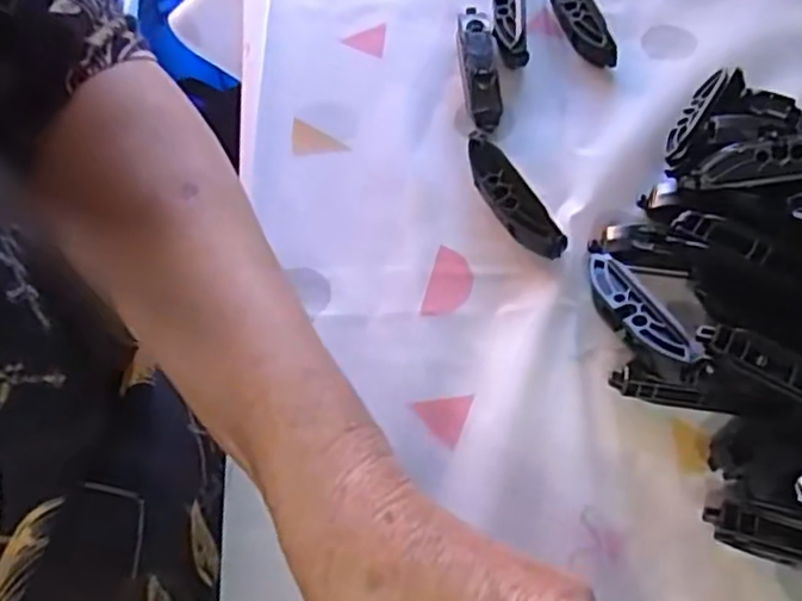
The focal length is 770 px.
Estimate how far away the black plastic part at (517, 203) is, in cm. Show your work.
Opposite edges: (469, 135), (560, 257)
Actual span: about 7.5 cm
Apparent span = sqrt((560 - 469)^2 + (257 - 135)^2) = 152 px
Distance from the camera = focal length * actual span / apparent span = 770 * 7.5 / 152 = 38.0 cm
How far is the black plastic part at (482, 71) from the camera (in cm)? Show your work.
Opposite edges: (471, 8), (489, 133)
Actual span: about 7.0 cm
Apparent span = sqrt((489 - 471)^2 + (133 - 8)^2) = 126 px
Distance from the camera = focal length * actual span / apparent span = 770 * 7.0 / 126 = 42.8 cm
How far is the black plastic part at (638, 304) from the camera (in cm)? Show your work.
Opposite edges: (587, 256), (698, 364)
Actual span: about 6.8 cm
Apparent span = sqrt((698 - 587)^2 + (364 - 256)^2) = 155 px
Distance from the camera = focal length * actual span / apparent span = 770 * 6.8 / 155 = 33.8 cm
